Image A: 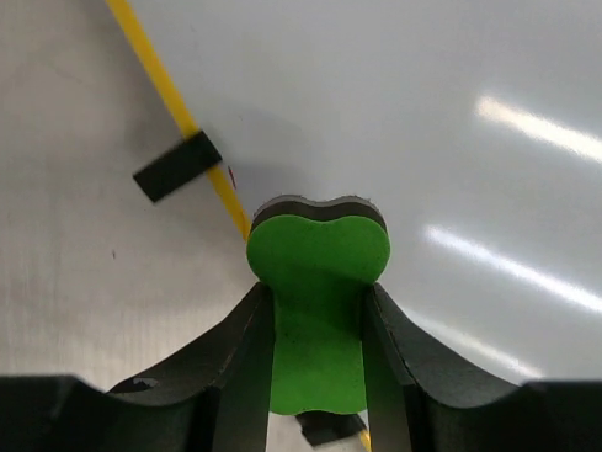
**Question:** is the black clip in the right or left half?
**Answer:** Left

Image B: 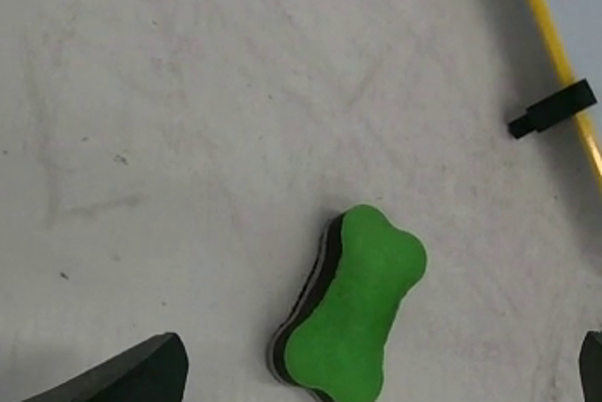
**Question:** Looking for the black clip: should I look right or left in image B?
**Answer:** Right

